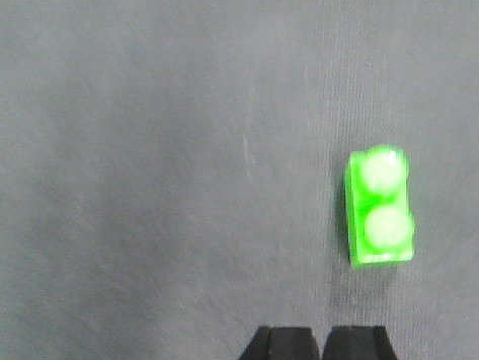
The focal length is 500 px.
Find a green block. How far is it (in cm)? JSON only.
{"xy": [379, 217], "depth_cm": 27.4}
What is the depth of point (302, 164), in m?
0.33
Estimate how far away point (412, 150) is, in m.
0.33
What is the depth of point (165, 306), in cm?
30.3
